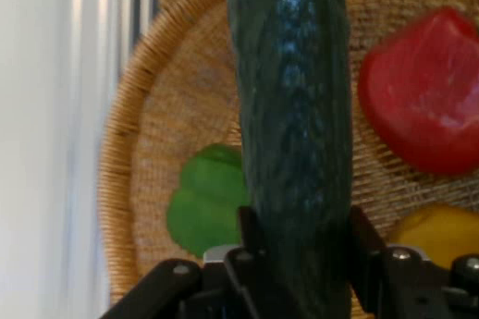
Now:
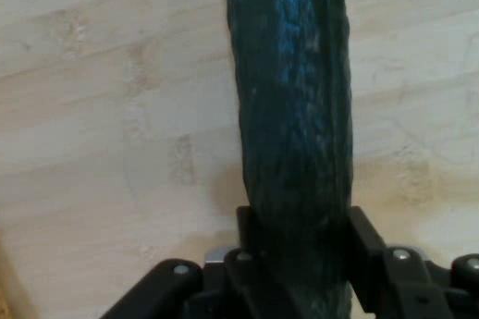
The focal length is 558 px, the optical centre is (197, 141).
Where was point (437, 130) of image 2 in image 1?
out of view
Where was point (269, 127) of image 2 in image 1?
moved
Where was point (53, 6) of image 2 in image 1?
out of view
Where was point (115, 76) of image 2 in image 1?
out of view
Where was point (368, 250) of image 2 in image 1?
on the gripper
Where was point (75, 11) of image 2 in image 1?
out of view
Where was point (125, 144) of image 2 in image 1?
out of view
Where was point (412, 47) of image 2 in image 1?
out of view
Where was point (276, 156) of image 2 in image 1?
moved
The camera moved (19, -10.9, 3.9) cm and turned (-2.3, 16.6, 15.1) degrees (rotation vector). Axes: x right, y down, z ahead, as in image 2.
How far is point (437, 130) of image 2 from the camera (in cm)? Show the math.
In image 1: out of view, so can't triangulate
Depth by eye ~ 23.8 cm
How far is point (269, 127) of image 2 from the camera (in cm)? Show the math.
In image 1: it moved, so can't triangulate
Depth by eye ~ 15.5 cm
